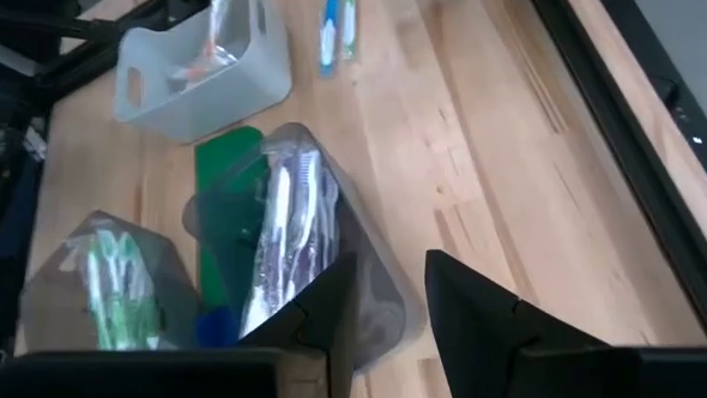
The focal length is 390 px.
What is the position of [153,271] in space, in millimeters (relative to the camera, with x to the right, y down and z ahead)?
(-219, 80, 430)

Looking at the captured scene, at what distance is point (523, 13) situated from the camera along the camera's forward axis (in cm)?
35.5

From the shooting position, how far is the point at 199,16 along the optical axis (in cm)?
47.5

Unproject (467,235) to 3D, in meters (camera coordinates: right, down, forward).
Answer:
(0.093, 0.030, 0.315)

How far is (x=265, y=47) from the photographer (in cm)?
40.2

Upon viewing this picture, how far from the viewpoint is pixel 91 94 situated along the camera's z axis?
64.2cm

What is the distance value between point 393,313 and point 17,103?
710mm

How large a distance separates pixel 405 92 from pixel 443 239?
152 millimetres

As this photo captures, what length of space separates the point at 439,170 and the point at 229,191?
0.190m

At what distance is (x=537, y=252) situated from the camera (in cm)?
28.9

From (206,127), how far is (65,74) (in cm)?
40.4

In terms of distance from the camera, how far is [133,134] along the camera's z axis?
21.90 inches

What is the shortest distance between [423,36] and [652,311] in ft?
1.004

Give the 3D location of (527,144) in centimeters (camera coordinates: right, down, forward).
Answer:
(14.3, -4.5, 31.7)

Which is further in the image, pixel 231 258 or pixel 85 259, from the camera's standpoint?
pixel 85 259

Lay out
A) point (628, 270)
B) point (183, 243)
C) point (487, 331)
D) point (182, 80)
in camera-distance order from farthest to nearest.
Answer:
point (182, 80) > point (183, 243) > point (628, 270) > point (487, 331)

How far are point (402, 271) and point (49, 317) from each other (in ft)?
1.253

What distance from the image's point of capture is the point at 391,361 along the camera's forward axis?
0.311 metres

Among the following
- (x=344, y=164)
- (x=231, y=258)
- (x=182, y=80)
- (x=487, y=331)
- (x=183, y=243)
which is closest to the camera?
(x=487, y=331)

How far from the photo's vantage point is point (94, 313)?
0.382 meters

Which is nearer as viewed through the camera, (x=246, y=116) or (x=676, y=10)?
(x=246, y=116)

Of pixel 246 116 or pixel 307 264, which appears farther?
pixel 246 116

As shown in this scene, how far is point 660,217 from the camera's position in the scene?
0.828 ft
